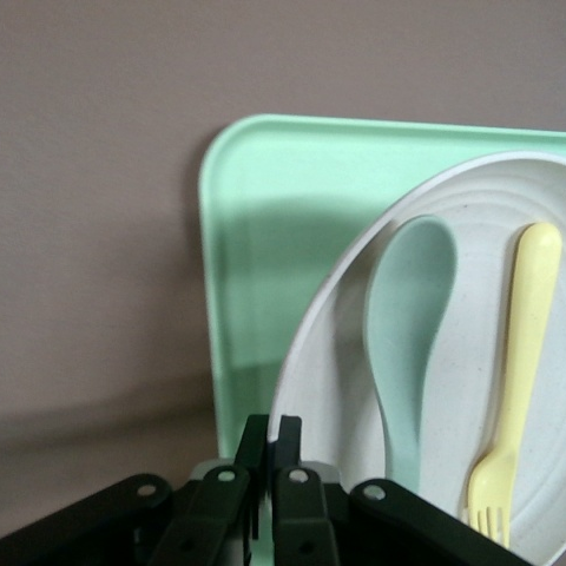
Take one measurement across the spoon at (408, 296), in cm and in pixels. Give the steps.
True size: about 7.6 cm
Endpoints: (384, 435), (422, 216)
Apparent size = sqrt((422 - 384)^2 + (435 - 216)^2) = 222 px
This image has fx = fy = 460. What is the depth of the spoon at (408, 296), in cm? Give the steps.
Depth = focal length * true size / apparent size = 460 * 7.6 / 222 = 15.7 cm
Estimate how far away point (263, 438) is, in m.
0.148
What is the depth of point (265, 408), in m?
0.232
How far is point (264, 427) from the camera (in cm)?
15.5
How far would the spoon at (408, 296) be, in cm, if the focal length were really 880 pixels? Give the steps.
Depth = focal length * true size / apparent size = 880 * 7.6 / 222 = 30.1 cm
